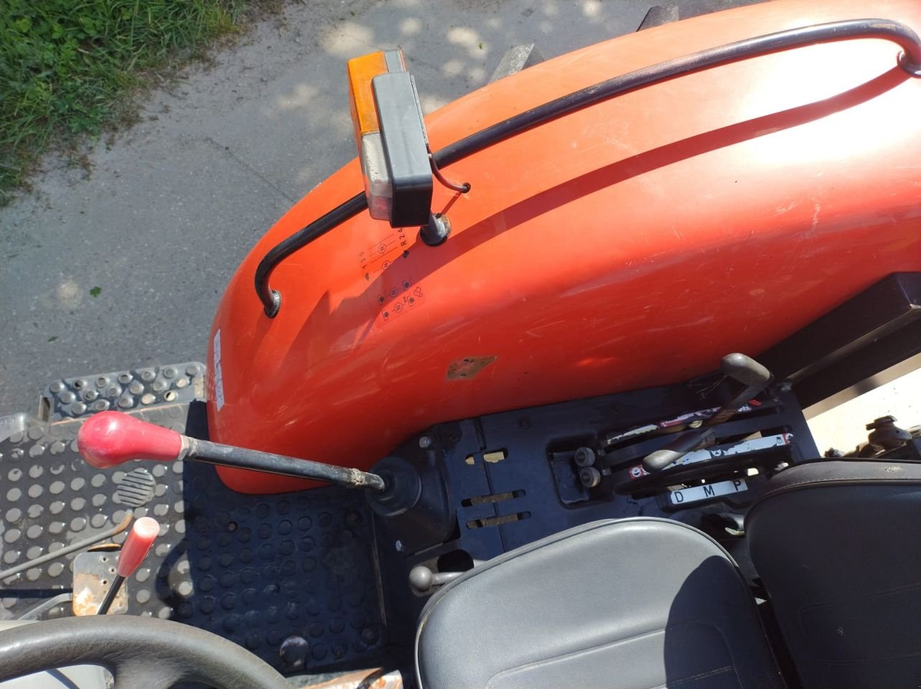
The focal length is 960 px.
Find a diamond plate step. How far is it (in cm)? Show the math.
Position in the image: (124, 390)
Endpoints: (43, 402), (204, 377)
Size in pixels = sqrt((204 - 43)^2 + (402 - 377)^2) = 163 px
Real size: about 25.7 cm
Depth = focal length * real size / size in pixels = 960 * 25.7 / 163 = 151.4 cm
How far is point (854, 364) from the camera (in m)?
1.33
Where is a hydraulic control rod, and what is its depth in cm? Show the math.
Position in the image: (173, 445)
Endpoints: (79, 434), (383, 481)
Size in pixels = sqrt((383 - 79)^2 + (481 - 434)^2) = 308 px
Real size: about 30.7 cm
Depth = focal length * real size / size in pixels = 960 * 30.7 / 308 = 95.7 cm
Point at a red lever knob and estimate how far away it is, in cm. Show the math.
Position in the image: (125, 441)
Endpoints: (77, 438), (181, 444)
Size in pixels = sqrt((181 - 77)^2 + (444 - 438)^2) = 104 px
Real size: about 10.2 cm
Depth = focal length * real size / size in pixels = 960 * 10.2 / 104 = 94.2 cm
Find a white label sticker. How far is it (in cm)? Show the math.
Position in the image: (218, 371)
Endpoints: (217, 329), (219, 410)
Size in pixels = sqrt((219 - 217)^2 + (410 - 329)^2) = 81 px
Real size: about 11.1 cm
Depth = focal length * real size / size in pixels = 960 * 11.1 / 81 = 131.6 cm
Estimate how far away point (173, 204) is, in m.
2.04
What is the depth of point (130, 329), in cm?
191.3
